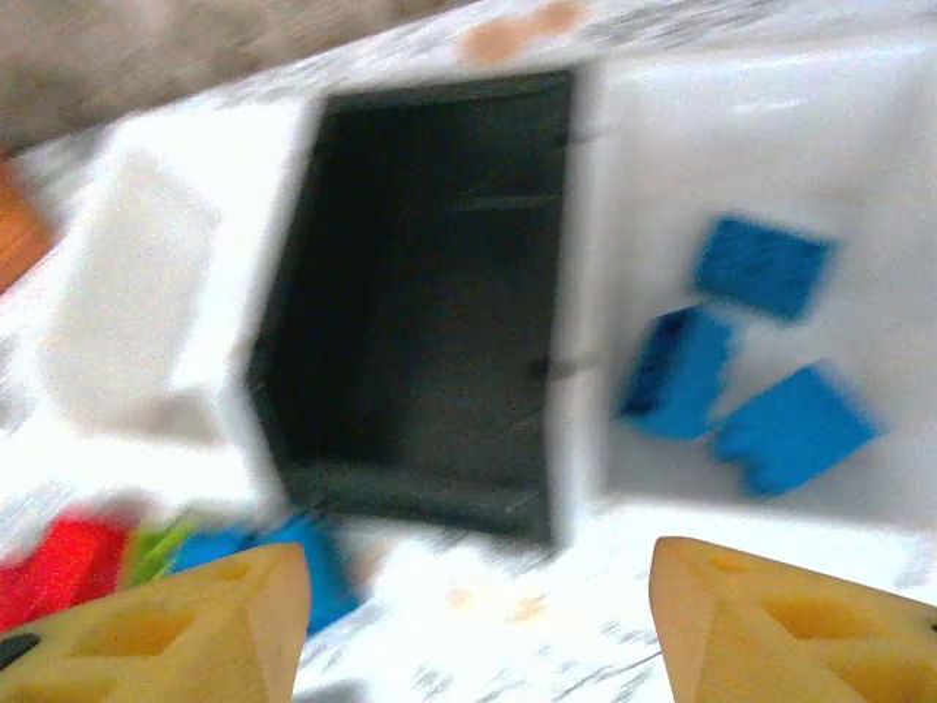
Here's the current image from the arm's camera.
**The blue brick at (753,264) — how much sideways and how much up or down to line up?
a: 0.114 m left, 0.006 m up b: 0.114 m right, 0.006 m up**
b: 0.114 m right, 0.006 m up

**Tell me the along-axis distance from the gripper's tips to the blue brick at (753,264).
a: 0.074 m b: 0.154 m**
b: 0.154 m

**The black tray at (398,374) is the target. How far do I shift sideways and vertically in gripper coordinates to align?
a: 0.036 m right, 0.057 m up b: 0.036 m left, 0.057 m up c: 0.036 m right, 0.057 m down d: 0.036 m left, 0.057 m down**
d: 0.036 m left, 0.057 m down

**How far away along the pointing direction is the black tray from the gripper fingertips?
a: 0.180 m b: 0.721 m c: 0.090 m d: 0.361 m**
a: 0.180 m

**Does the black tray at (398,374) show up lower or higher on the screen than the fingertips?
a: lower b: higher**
b: higher

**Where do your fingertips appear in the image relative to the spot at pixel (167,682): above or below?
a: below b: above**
b: above

